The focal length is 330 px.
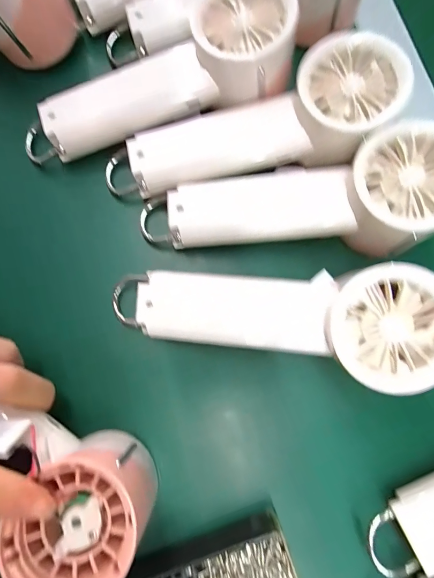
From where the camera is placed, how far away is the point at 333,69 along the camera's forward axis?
0.197 meters

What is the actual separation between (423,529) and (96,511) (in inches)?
7.10

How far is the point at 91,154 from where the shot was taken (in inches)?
9.17

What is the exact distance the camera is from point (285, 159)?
215mm

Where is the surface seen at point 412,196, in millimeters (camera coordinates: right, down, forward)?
(107, -50, 180)

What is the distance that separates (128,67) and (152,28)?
0.048 metres

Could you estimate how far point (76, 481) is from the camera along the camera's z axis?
162 millimetres

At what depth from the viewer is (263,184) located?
21.1 centimetres

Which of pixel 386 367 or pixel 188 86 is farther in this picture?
pixel 188 86

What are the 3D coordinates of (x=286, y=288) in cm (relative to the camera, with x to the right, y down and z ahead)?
(4.1, 0.0, 19.6)

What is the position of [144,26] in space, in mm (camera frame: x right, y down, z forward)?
(-51, -187, 234)

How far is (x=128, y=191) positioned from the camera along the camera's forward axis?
22.8 cm

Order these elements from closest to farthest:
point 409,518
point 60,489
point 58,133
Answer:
point 60,489, point 409,518, point 58,133

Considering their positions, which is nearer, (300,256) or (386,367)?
(386,367)

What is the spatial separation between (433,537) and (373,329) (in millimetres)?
127

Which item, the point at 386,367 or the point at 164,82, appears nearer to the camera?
the point at 386,367

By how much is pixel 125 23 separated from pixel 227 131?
122 millimetres

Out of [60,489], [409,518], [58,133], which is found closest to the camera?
[60,489]

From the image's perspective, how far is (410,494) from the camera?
194 mm

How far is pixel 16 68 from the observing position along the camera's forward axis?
0.808ft

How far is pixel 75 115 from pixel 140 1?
0.100 meters

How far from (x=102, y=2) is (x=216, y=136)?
130 mm

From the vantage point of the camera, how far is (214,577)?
0.184 meters
